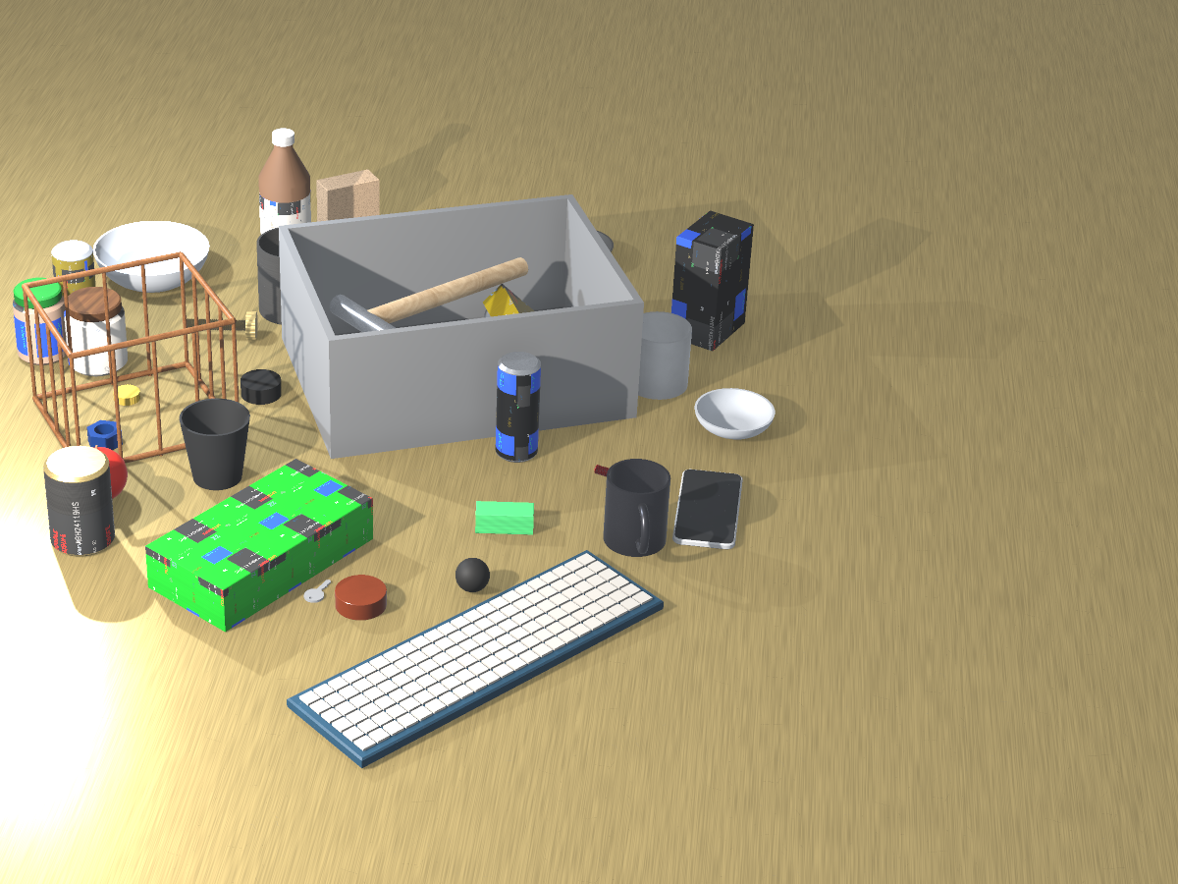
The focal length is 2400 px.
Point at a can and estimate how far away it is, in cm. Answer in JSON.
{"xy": [79, 500], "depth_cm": 273.2}
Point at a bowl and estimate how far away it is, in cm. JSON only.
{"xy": [734, 413], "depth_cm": 309.3}
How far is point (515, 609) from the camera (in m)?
2.70
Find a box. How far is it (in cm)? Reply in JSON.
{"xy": [259, 544], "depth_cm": 271.2}
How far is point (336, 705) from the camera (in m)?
2.55
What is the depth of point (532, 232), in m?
3.23
